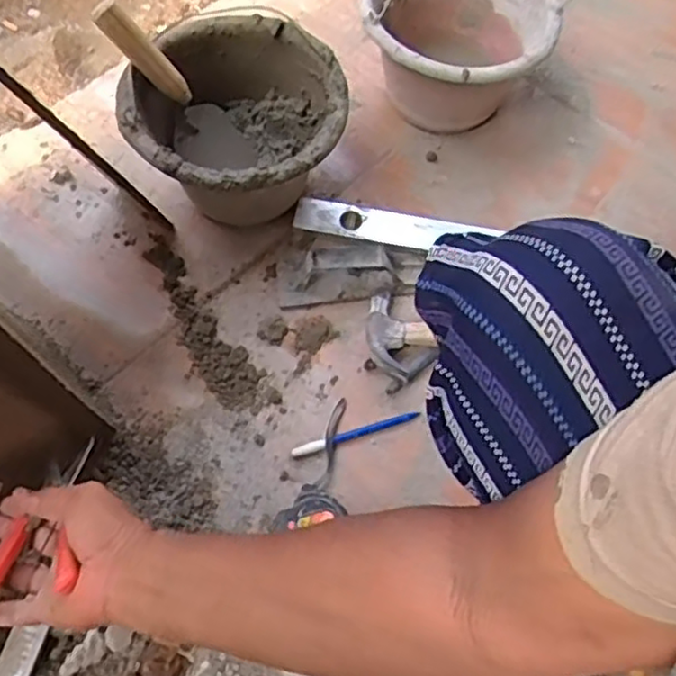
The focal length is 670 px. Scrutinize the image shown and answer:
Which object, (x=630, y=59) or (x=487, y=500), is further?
(x=630, y=59)

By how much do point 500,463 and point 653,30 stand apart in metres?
0.889

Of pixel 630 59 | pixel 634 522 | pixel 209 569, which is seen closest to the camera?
pixel 634 522

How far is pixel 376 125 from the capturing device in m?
0.927

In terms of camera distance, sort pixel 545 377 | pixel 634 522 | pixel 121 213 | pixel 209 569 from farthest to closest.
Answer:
1. pixel 121 213
2. pixel 209 569
3. pixel 545 377
4. pixel 634 522

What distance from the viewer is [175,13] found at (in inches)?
41.86

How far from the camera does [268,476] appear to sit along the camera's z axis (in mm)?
737

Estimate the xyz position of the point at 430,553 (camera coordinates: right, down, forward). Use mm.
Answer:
(54, 125, 398)

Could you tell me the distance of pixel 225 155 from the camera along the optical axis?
2.818 feet

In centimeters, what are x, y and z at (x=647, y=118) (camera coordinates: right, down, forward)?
(43.9, -31.2, 92.8)

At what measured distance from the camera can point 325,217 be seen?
85.1 centimetres

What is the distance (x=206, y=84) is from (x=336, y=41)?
25.8 centimetres

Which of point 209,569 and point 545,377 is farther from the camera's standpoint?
point 209,569

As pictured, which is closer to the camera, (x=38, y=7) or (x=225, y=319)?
(x=225, y=319)

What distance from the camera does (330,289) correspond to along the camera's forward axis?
2.687 feet

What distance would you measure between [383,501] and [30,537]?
34.4cm

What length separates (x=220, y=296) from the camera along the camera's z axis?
0.822 m

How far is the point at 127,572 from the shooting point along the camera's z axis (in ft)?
1.601

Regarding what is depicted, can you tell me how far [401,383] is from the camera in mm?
770

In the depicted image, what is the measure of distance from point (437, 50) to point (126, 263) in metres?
0.546

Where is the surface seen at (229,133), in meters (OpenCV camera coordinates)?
(-0.140, -0.266, 0.860)

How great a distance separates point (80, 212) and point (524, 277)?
2.242ft

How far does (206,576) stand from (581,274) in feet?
1.031
